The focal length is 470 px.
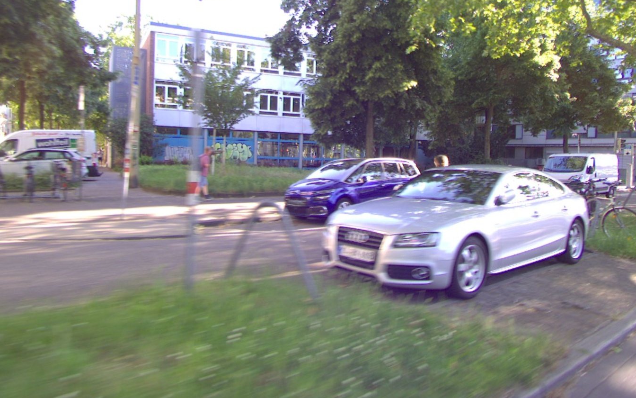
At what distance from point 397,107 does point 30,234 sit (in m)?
21.0

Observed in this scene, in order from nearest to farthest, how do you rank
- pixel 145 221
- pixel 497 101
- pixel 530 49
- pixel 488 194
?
pixel 488 194 < pixel 145 221 < pixel 530 49 < pixel 497 101

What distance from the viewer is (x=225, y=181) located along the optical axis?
55.1ft

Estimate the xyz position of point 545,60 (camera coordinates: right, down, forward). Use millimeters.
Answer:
(12046, -7035, 24802)

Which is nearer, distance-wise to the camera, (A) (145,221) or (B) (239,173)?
(A) (145,221)

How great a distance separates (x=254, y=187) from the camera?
16.7 meters

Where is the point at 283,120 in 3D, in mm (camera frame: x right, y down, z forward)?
(-3241, -7027, 43211)

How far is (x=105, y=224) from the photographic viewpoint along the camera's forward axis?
31.6 ft

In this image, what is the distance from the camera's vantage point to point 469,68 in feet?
94.1

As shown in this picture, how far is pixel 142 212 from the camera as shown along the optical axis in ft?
38.3

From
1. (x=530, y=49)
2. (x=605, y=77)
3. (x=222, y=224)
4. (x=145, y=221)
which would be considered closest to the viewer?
(x=145, y=221)

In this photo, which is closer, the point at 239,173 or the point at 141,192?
the point at 141,192

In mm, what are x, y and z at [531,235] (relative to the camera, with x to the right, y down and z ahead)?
(2565, 418, 5781)

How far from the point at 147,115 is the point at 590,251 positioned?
3535cm

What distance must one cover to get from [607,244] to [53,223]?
410 inches

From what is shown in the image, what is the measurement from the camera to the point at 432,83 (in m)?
22.5

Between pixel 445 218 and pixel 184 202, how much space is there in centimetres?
1034

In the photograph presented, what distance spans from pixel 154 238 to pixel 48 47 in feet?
35.5

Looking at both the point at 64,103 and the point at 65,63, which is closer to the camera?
the point at 65,63

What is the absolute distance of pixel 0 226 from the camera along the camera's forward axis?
911 cm

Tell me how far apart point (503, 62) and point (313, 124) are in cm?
1460

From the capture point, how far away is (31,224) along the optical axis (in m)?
9.38

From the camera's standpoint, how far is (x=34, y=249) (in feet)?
23.6
